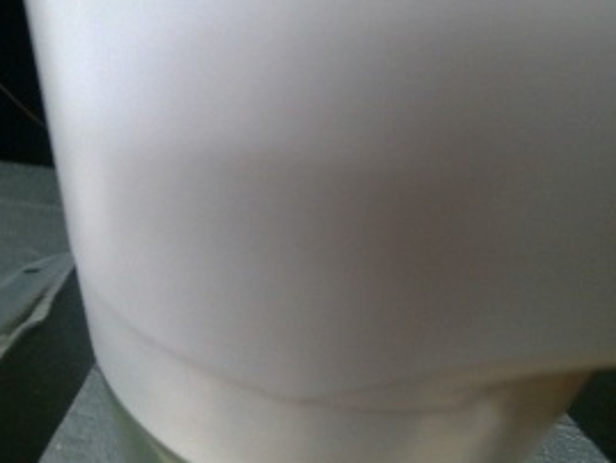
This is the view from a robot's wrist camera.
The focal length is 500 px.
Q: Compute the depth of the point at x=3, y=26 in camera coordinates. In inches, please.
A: 49.4 inches
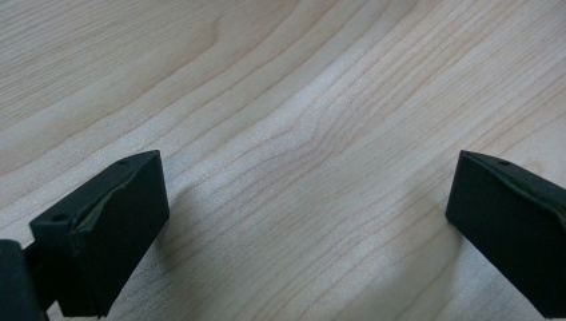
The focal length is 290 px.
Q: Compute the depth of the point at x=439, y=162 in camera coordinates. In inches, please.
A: 3.7 inches
